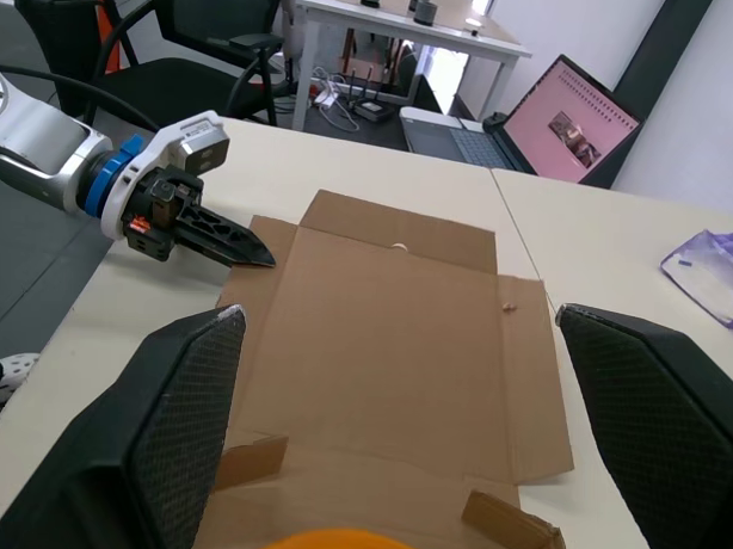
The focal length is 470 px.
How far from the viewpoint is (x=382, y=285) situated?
433mm

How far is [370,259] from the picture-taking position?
0.456 m

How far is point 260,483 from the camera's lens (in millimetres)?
276

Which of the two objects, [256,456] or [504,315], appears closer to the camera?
[256,456]

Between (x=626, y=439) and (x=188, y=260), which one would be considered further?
(x=188, y=260)

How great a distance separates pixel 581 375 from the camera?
0.095 metres

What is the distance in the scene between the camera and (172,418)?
0.214 feet

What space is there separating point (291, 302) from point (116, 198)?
0.153 metres

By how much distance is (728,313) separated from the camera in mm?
514

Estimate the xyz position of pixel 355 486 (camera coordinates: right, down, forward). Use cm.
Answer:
(-0.7, 13.0, 28.6)

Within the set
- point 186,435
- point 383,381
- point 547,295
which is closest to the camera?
point 186,435

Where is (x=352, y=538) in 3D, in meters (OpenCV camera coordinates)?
(-0.007, 0.143, 0.253)

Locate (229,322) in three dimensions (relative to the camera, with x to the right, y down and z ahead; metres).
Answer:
(-0.027, 0.009, 0.092)

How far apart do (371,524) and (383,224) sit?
0.989 feet

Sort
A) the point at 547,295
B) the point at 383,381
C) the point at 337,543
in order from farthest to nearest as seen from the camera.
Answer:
the point at 547,295 > the point at 383,381 > the point at 337,543

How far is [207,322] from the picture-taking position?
0.271ft

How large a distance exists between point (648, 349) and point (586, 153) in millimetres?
1026

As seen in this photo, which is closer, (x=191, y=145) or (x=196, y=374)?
(x=196, y=374)

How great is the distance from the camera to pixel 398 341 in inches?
15.23

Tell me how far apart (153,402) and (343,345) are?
0.313 meters

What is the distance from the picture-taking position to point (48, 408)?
29.2 cm

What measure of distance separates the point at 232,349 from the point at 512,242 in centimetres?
49.7

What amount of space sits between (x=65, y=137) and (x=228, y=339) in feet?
1.086
